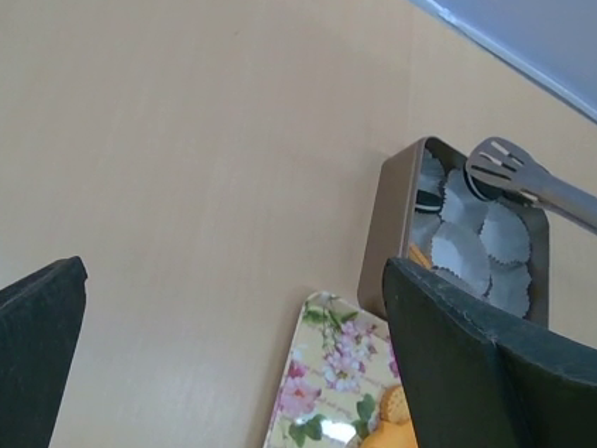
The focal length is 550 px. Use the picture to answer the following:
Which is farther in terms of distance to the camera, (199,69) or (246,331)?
(199,69)

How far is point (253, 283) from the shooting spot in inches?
17.68

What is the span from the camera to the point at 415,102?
0.641 metres

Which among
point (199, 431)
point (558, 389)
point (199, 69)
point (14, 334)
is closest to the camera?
point (558, 389)

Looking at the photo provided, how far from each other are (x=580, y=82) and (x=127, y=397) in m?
0.744

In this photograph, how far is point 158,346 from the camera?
0.390m

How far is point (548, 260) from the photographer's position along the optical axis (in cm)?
59.3

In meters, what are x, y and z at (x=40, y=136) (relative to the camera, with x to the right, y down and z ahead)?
(-0.191, -0.065, 0.392)

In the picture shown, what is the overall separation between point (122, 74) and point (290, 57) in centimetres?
18.3

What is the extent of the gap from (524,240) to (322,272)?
0.250 metres

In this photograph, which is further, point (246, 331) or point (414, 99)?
point (414, 99)

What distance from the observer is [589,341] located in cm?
66.3

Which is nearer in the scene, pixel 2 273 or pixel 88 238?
pixel 2 273

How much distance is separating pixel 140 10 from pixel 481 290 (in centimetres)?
41.7

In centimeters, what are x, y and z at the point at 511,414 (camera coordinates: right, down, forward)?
(3.0, 2.7, 8.1)

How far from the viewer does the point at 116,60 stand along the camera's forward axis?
447 mm

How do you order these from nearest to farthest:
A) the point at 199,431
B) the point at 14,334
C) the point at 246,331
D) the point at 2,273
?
1. the point at 14,334
2. the point at 2,273
3. the point at 199,431
4. the point at 246,331

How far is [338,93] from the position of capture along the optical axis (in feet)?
1.892

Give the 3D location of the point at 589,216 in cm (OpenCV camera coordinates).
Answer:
(22.6, -0.6, 44.6)

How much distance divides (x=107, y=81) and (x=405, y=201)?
284mm

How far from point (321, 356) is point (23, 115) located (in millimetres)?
299

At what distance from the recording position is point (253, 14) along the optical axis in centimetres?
55.0

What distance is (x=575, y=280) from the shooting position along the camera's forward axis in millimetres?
690
